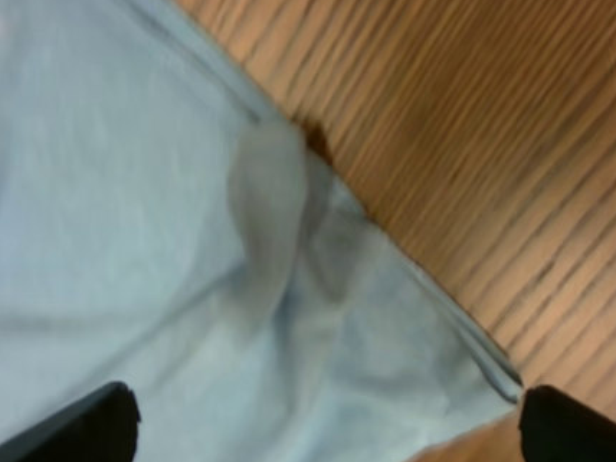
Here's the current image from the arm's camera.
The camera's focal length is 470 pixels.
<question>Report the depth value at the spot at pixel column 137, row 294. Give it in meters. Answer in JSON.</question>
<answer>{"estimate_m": 0.195}</answer>
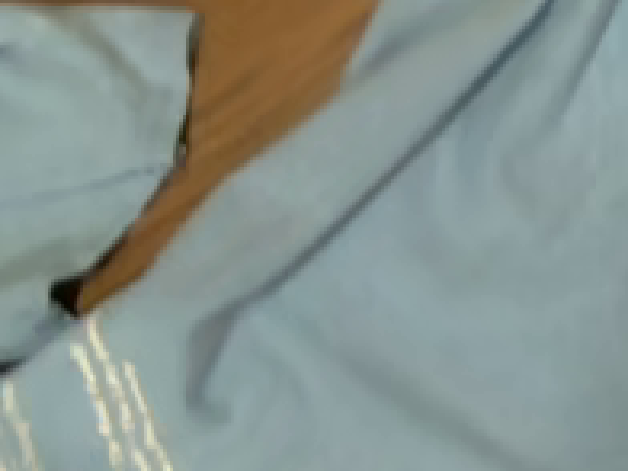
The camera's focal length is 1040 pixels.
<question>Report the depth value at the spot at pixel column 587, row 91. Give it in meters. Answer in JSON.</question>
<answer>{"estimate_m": 0.353}</answer>
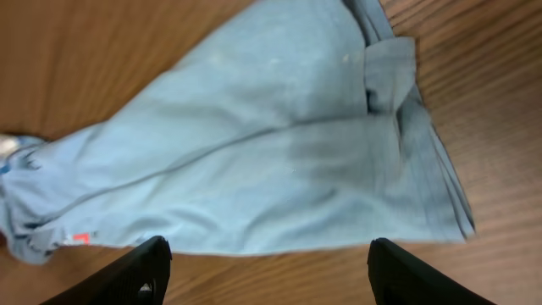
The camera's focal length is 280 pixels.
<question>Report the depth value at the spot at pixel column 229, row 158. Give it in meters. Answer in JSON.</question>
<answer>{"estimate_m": 0.232}</answer>
